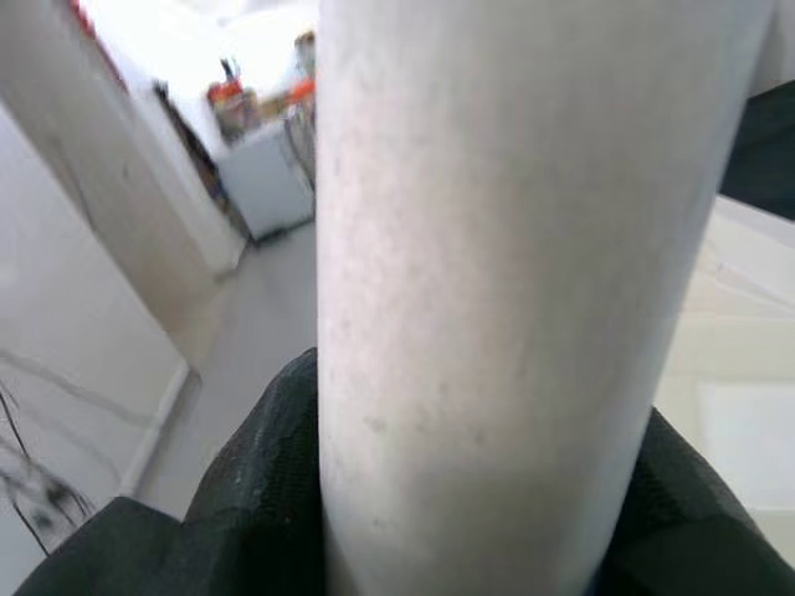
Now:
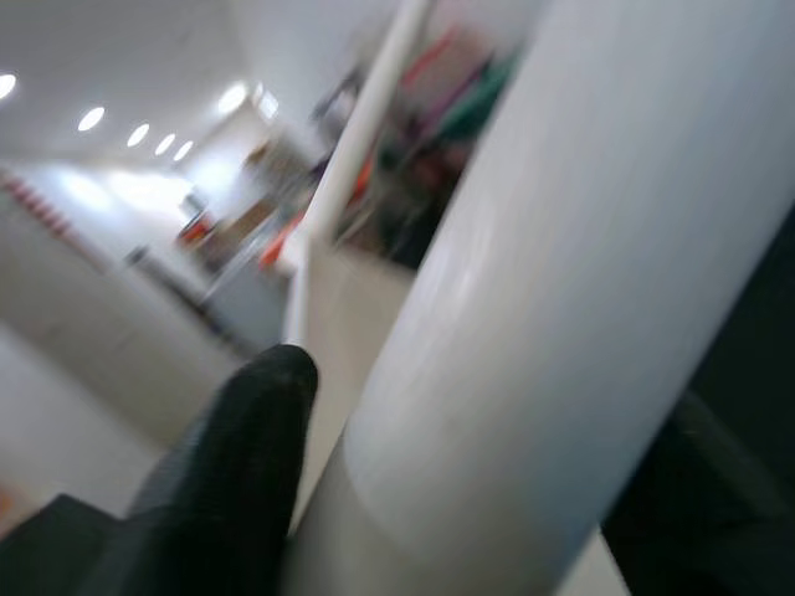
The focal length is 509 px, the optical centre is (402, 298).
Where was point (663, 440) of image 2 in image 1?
on the gripper
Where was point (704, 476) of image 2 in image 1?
on the gripper
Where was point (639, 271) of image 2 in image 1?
out of view
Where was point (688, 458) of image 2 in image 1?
on the gripper
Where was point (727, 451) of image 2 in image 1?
on the gripper
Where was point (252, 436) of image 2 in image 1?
on the gripper
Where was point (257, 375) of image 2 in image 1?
on the gripper
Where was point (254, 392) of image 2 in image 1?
on the gripper
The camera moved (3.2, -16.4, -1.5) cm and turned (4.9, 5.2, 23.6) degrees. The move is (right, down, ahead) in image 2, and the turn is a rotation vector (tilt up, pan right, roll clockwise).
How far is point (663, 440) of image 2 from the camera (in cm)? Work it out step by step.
Same point in image 1: it moves with the camera, so can't triangulate
Depth: about 6.6 cm
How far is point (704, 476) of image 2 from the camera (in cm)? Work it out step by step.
Same point in image 1: it moves with the camera, so can't triangulate
Depth: about 6.0 cm
